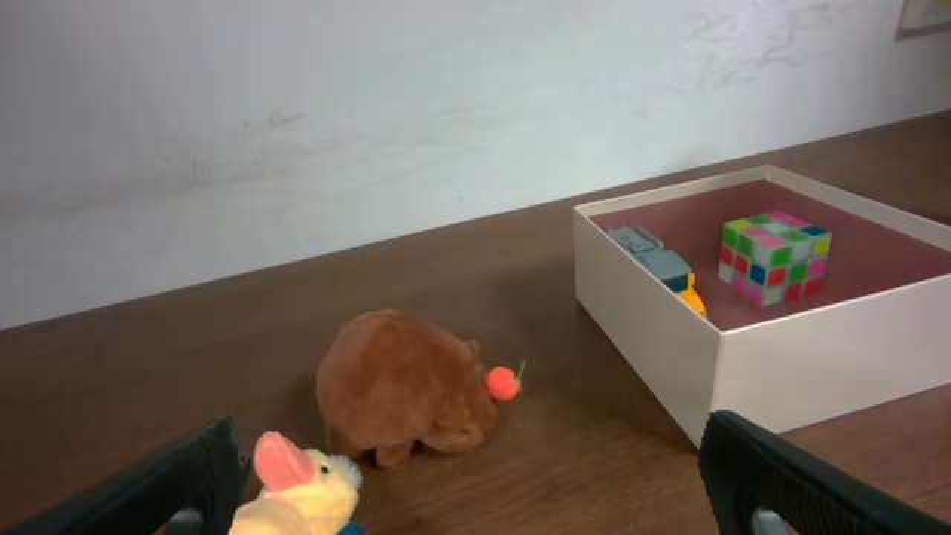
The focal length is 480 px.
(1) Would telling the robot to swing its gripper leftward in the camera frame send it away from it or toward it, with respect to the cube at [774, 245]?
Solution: Away from it
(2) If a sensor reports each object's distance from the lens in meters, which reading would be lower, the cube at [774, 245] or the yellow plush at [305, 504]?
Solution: The yellow plush
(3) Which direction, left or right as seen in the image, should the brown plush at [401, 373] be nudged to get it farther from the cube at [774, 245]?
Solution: Left
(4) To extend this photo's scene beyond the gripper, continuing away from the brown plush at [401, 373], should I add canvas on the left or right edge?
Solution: Right
